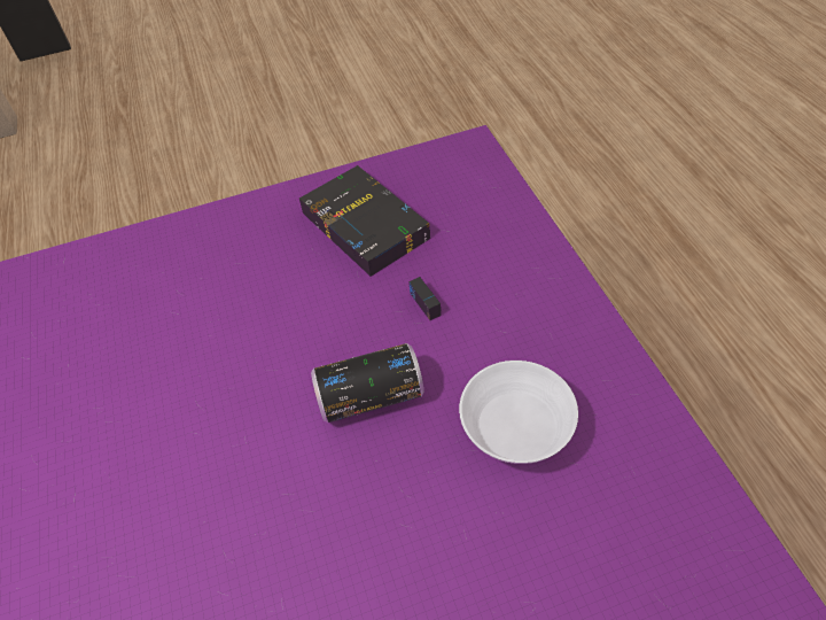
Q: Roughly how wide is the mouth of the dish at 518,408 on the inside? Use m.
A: 0.126
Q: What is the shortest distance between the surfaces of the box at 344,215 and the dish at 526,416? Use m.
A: 0.238
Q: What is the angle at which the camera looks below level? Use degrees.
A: 51
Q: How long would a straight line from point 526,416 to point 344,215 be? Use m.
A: 0.399
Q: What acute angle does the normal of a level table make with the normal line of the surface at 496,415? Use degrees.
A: 0
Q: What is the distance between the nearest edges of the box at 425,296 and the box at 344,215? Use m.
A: 0.061
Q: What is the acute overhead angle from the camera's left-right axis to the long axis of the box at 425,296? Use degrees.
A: 61
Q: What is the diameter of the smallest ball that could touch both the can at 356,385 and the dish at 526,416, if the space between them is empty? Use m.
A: 0.047
